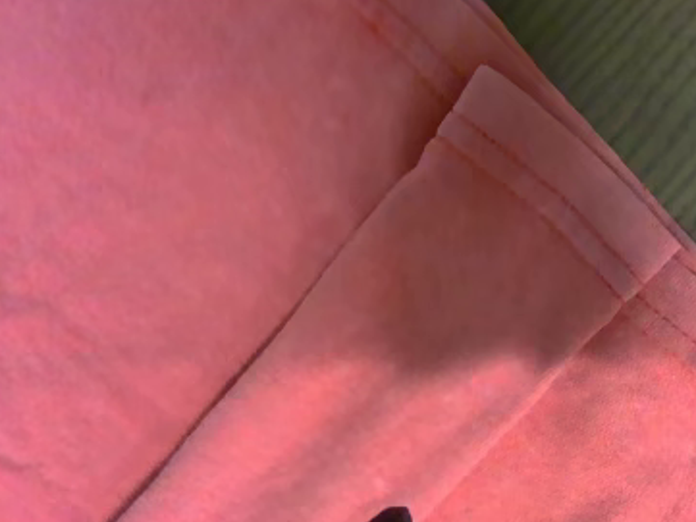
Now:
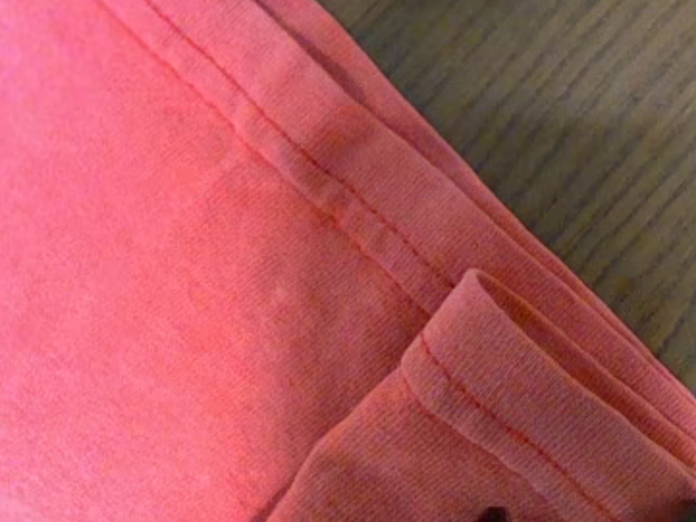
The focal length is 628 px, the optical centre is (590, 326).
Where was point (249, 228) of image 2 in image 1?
[331, 28]
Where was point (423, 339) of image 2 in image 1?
[458, 107]
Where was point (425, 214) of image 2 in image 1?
[460, 22]
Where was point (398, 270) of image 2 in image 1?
[439, 62]
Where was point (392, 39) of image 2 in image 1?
out of view
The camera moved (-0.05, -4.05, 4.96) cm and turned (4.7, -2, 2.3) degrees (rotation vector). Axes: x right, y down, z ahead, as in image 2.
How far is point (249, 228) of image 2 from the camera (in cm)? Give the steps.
Same point in image 1: (331, 28)
Lens distortion: small
Without the rotation = (331, 28) rotated by (-4.7, 2, -2.3) degrees = (354, 102)
Parallax in y = 102 − 228 = -126 px
Pixels from centre = 102 − 326 = -224 px
Depth = (focal length × move down − pixels from centre × move ahead) / parallax = (628 × (-4.05) − (-224) × 4.96) / (-126) = (-2543.4 − (-1111.04)) / (-126) = -1432.36 / (-126) = 11.4 cm
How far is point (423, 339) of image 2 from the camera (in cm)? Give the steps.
Same point in image 1: (458, 107)
Lens distortion: small
Without the rotation = (458, 107) rotated by (-4.7, 2, -2.3) degrees = (476, 169)
Parallax in y = 169 − 339 = -170 px
Pixels from centre = 169 − 326 = -157 px
Depth = (focal length × move down − pixels from centre × move ahead) / parallax = (628 × (-4.05) − (-157) × 4.96) / (-170) = (-2543.4 − (-778.72)) / (-170) = -1764.68 / (-170) = 10.4 cm
